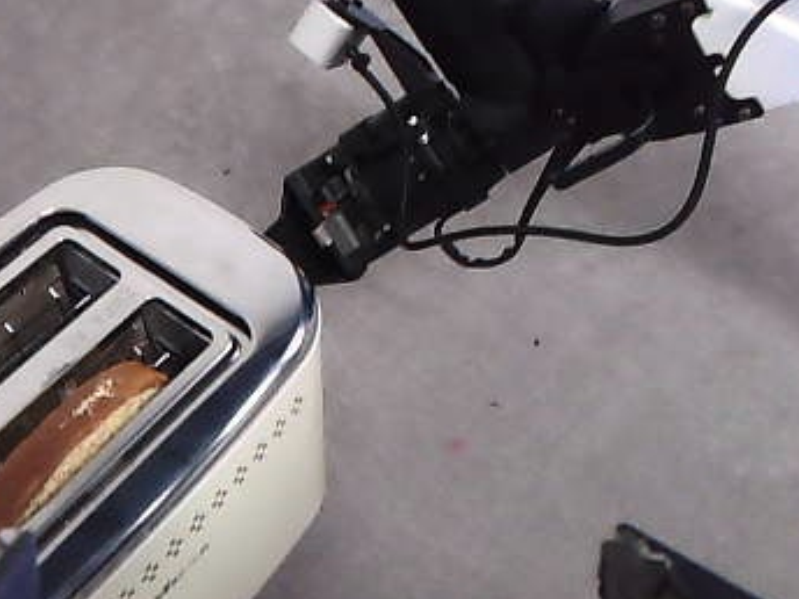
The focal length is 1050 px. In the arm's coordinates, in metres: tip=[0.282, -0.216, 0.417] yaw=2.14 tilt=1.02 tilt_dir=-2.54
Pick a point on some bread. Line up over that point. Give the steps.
Bread: pixel (110, 398)
Going straight down, the gripper lands: below the picture
Offset right in the picture ≈ -0.095 m
Offset up in the picture ≈ 0.178 m
Picture right, in the arm's axes = (cos(yaw), sin(yaw)) = (cos(2.14), sin(2.14)) = (-0.539, 0.842)
Picture up, in the arm's axes = (-sin(yaw), cos(yaw)) = (-0.842, -0.539)
Move = offset right × picture right + offset up × picture up = -0.095 × (-0.539, 0.842) + 0.178 × (-0.842, -0.539) = (-0.099, -0.176) m
Goal = tip + move = (0.282, -0.216) + (-0.099, -0.176) = (0.183, -0.392) m
Length of the move = √((-0.099)² + (-0.176)²) = 0.202 m
Lined up to begin with (within 0.02 m)? 0.202 ≥ 0.02, so no
